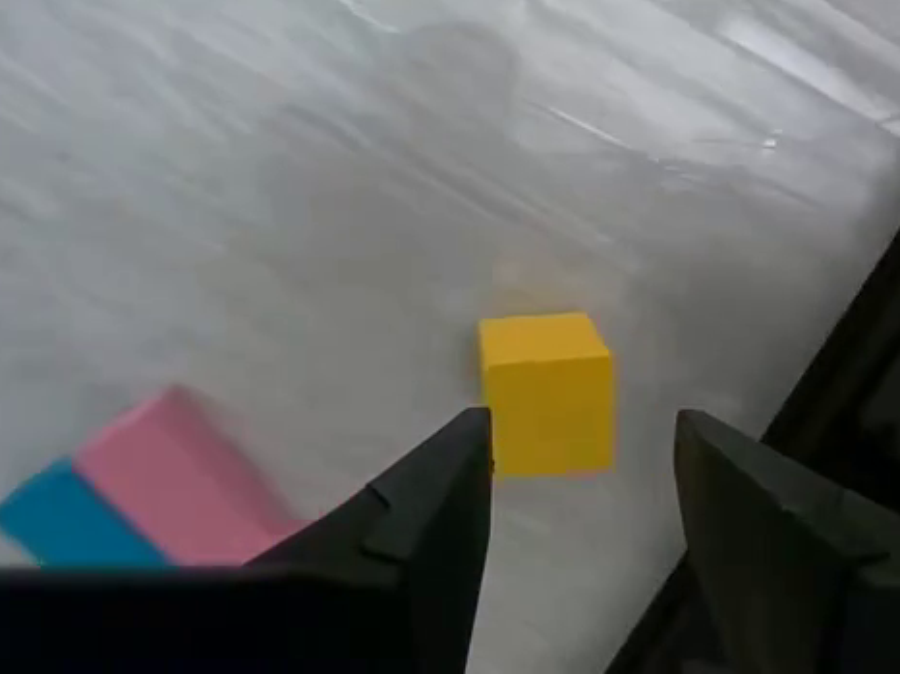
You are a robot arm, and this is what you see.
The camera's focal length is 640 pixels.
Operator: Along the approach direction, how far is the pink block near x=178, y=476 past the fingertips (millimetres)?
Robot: approx. 42 mm
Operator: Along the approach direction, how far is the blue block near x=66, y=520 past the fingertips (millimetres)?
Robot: approx. 35 mm
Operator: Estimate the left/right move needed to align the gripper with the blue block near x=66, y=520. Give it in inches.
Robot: left: 5.1 in
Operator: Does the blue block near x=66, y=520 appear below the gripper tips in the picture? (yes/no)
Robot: yes
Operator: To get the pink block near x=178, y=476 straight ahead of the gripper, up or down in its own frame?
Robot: down
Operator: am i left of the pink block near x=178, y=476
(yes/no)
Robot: no
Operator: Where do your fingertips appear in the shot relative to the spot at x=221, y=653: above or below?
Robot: above
